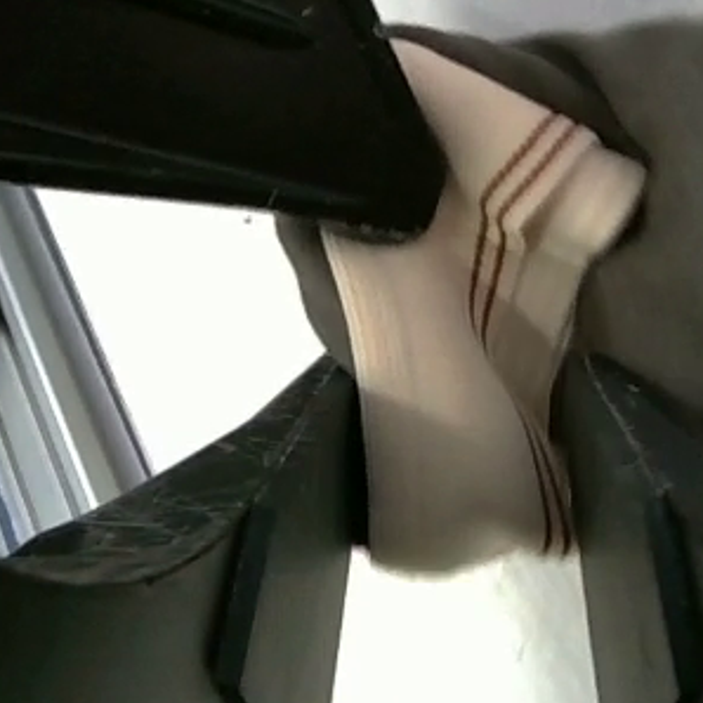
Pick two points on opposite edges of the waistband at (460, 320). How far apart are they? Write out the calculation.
Physical size: about 7.5 cm
Endpoints: (412, 571), (506, 85)
Size in the image = sqrt((506 - 412)^2 + (571 - 85)^2) = 495 px
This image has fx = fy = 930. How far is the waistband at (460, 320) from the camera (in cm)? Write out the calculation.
Depth = focal length * physical size / size in the image = 930 * 7.5 / 495 = 14.1 cm
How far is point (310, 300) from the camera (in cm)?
14.8
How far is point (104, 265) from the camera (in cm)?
28.4
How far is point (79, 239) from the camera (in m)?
0.29
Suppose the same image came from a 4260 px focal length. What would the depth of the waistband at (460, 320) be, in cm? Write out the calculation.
Depth = focal length * physical size / size in the image = 4260 * 7.5 / 495 = 64.5 cm
